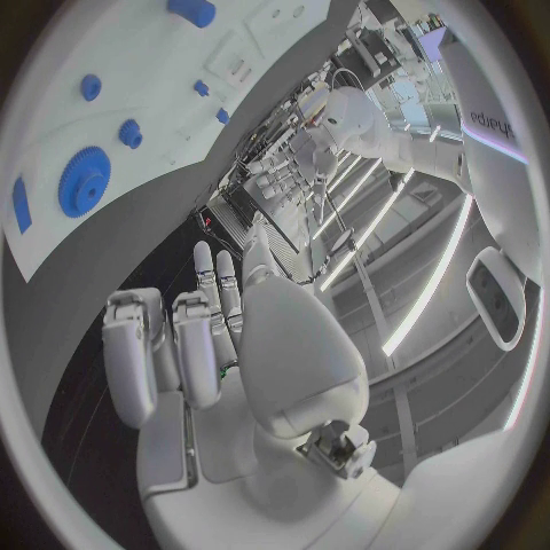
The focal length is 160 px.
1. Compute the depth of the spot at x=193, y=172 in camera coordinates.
Close to 25.5 cm.
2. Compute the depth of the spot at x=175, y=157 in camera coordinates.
Close to 16.2 cm.
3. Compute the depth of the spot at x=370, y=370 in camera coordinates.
Close to 210.6 cm.
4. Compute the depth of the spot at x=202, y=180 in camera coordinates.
Close to 34.8 cm.
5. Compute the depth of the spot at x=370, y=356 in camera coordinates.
Close to 223.5 cm.
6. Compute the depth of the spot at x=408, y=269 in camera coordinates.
Close to 230.6 cm.
